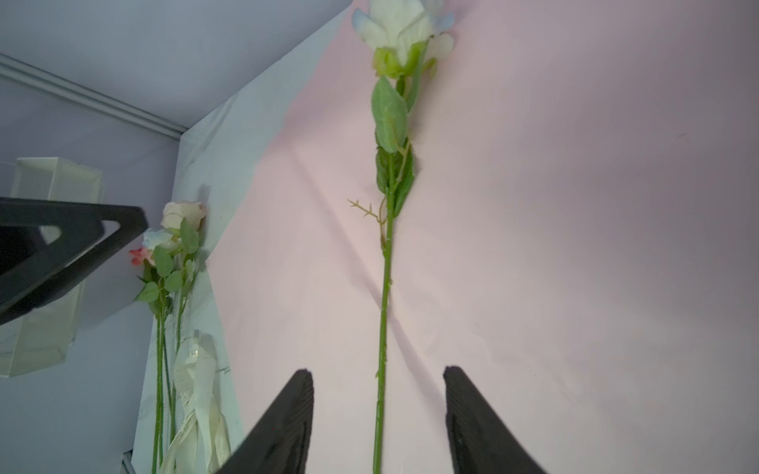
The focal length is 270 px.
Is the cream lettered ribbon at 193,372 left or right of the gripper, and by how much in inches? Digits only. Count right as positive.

-10.6

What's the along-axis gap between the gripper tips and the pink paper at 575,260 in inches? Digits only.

2.6

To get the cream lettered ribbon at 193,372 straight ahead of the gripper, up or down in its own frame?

down

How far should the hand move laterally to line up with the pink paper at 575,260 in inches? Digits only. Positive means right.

+4.6

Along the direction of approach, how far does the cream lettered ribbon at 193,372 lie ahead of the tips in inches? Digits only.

8.2

